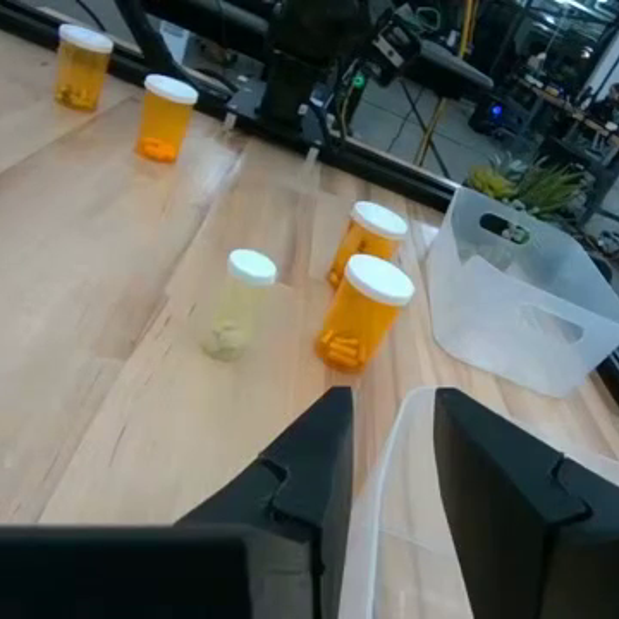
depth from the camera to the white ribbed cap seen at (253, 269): 0.303 meters
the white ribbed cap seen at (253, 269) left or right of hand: Left
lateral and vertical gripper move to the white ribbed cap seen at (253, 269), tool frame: 0.061 meters to the left, 0.029 meters down
